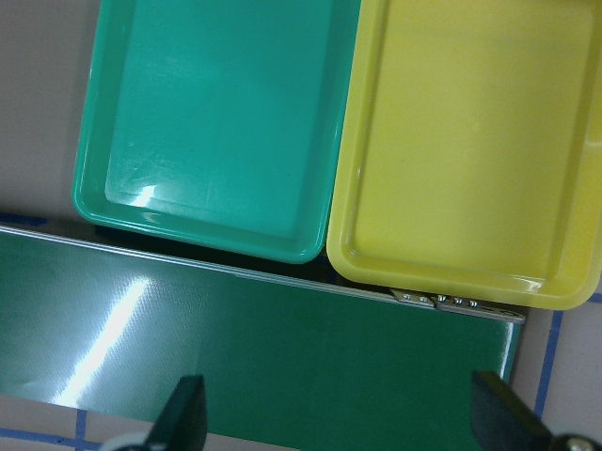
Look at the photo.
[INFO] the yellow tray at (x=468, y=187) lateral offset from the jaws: 6 inches right
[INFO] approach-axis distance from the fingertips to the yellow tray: 11 inches
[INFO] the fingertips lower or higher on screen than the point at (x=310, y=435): higher
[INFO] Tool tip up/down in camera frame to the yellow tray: up
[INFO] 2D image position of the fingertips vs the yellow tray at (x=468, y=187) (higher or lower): lower
